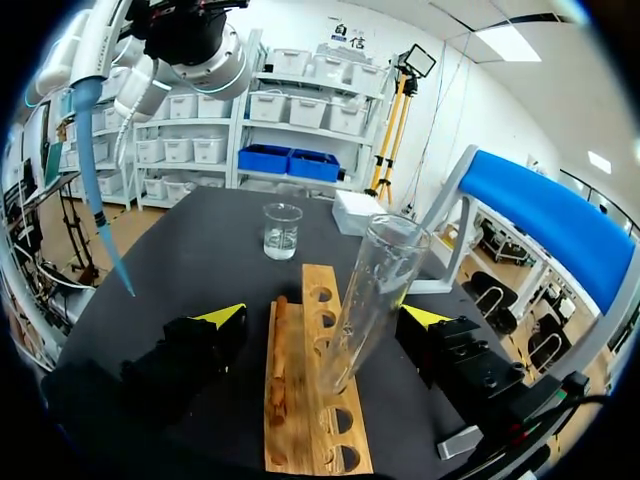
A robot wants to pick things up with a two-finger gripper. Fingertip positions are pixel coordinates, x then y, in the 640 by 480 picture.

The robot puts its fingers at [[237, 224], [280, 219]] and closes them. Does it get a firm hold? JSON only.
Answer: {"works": false, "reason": "finger_hits_object"}

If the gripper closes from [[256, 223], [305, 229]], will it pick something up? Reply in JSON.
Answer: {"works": true}

